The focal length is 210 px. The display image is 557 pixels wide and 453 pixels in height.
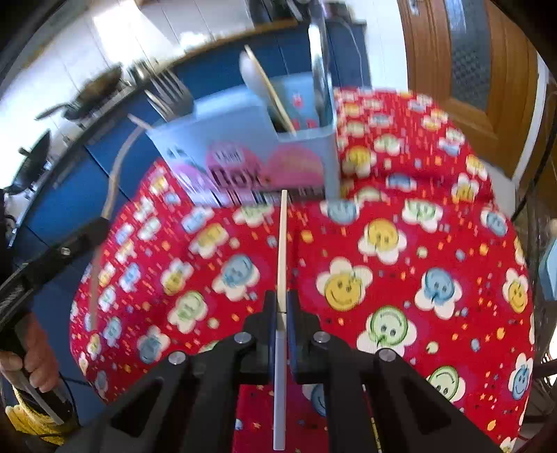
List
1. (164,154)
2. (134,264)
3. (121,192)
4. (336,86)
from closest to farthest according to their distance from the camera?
(164,154) → (134,264) → (121,192) → (336,86)

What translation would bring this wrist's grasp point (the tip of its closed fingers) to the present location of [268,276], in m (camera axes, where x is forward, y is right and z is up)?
(0.037, -0.010, 0.010)

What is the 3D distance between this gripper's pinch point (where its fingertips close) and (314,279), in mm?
36

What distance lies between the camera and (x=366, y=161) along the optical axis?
213 mm

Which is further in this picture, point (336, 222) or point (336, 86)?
point (336, 86)

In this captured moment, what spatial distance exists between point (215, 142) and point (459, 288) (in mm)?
230

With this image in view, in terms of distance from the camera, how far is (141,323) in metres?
0.175

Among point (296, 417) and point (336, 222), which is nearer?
point (296, 417)

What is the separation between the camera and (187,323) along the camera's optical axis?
0.534 ft

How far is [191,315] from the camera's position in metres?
0.166

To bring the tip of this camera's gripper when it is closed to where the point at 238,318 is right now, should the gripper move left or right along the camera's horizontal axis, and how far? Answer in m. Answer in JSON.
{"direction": "left", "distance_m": 0.032}

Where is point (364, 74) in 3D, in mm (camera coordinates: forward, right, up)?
(1023, 573, 1124)

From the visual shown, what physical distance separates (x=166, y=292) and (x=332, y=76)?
1271 mm

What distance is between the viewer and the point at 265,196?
0.211 m

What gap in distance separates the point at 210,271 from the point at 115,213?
2.285ft

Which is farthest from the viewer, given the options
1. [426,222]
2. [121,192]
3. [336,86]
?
[336,86]

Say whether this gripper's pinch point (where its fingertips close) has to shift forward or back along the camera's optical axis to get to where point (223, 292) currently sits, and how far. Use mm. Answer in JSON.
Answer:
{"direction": "forward", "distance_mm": 40}

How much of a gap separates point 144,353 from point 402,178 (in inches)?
12.70

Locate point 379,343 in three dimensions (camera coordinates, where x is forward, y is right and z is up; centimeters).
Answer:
(11.4, 6.4, -6.5)

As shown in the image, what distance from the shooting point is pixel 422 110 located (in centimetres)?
25.4

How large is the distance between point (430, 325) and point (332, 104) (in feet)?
0.612

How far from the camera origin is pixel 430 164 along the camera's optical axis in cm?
18.5

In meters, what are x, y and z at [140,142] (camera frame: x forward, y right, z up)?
(0.552, -0.471, 0.336)

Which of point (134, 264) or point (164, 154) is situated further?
point (134, 264)

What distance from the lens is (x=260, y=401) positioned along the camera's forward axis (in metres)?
0.112

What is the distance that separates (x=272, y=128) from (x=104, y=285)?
11.84 inches

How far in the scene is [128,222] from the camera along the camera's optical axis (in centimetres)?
29.3
